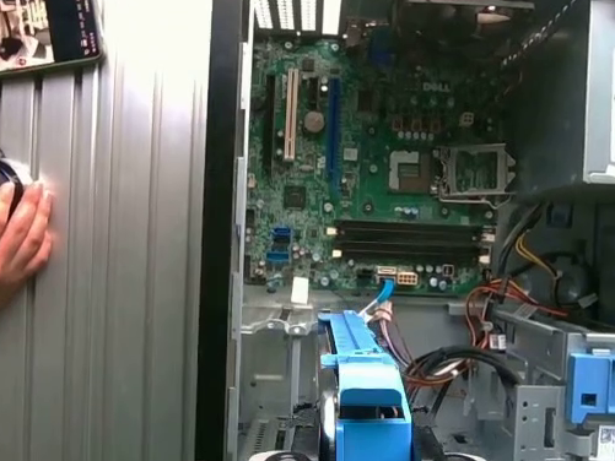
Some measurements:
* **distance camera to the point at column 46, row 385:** 48.4 centimeters.
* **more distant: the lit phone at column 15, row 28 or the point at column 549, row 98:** The lit phone at column 15, row 28.
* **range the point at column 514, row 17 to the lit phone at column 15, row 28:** 46.1 centimeters.
